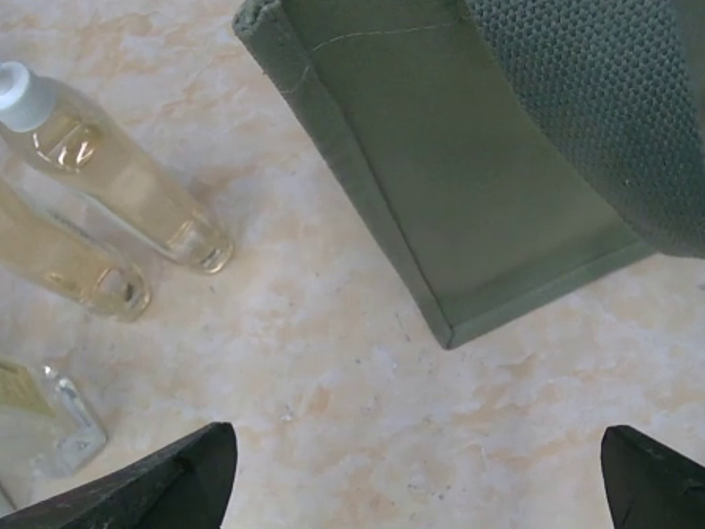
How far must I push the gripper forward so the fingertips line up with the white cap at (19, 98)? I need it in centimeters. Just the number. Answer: 21.8
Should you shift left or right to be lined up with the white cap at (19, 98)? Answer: left
